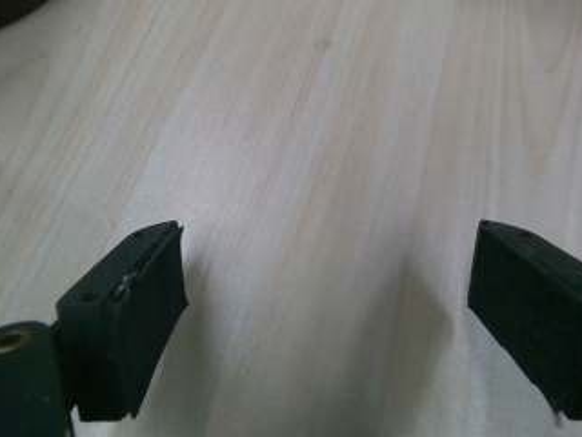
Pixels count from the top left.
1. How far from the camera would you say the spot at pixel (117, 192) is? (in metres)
approximately 0.11m
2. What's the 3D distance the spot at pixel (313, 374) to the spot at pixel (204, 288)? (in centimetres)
approximately 4cm
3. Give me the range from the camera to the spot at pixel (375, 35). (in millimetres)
approximately 143mm
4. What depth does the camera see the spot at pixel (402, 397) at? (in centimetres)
approximately 10cm
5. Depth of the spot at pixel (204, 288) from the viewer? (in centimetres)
approximately 11cm
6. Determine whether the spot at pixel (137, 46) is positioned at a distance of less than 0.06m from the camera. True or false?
false
